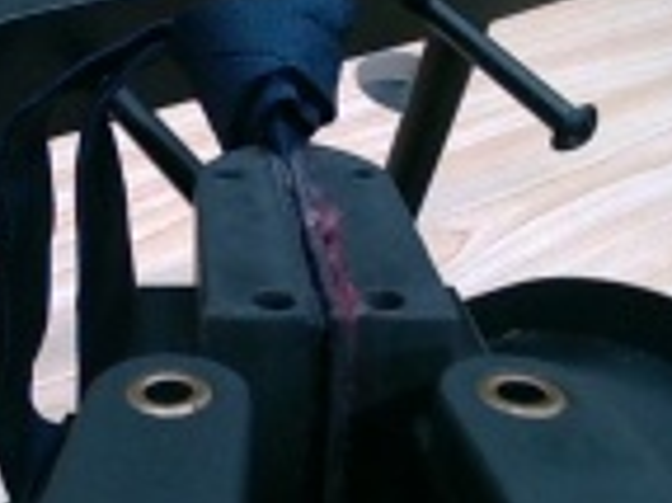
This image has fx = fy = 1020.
[request] distance camera the spot at (462, 124)
[reply] 0.471 metres
[request] farther from camera: the spot at (91, 467) than the spot at (646, 303)? (yes/no)
[reply] no
[request] Of the spot at (321, 340) and the spot at (364, 119), which has the smaller depth?
[reply] the spot at (321, 340)
[request] Find the depth of the spot at (528, 345).
[reply] 0.378 metres
[request] The spot at (246, 35) — depth?
[reply] 0.124 metres
